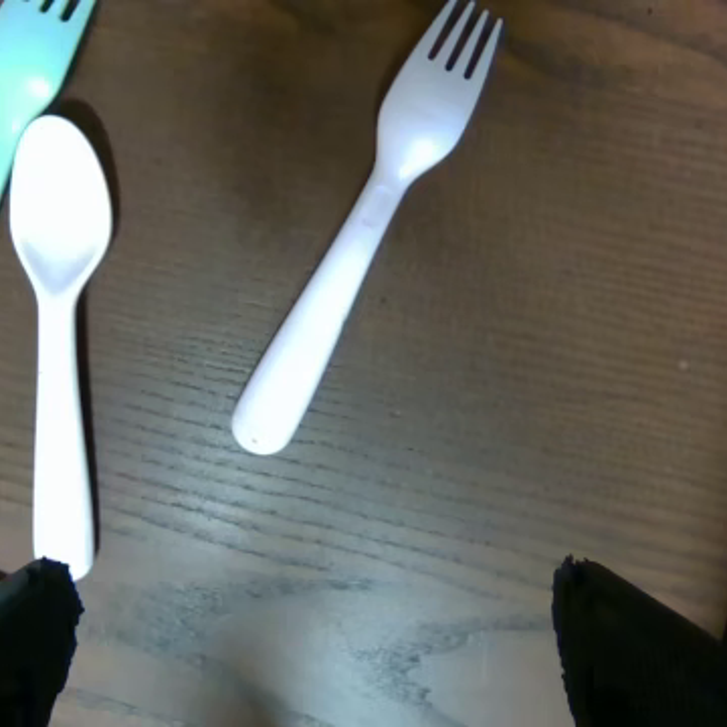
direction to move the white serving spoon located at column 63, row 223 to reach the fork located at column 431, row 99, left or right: right
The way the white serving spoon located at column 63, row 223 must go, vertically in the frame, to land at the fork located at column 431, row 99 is up.
